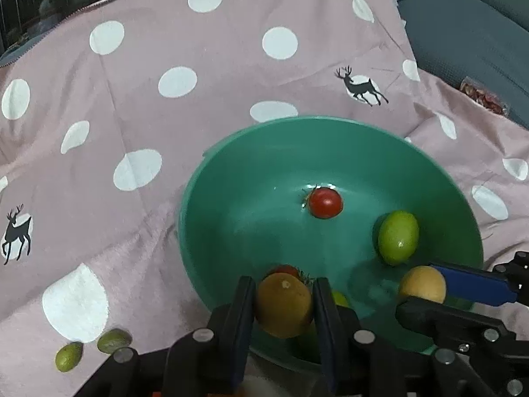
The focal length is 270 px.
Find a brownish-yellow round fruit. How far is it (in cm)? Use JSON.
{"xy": [283, 304], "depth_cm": 10.3}
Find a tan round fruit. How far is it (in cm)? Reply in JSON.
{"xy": [422, 289], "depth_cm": 11.7}
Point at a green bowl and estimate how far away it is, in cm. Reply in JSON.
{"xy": [242, 177], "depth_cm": 22.6}
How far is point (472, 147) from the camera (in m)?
0.406
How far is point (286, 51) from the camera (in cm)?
43.4
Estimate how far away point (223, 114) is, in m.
0.358
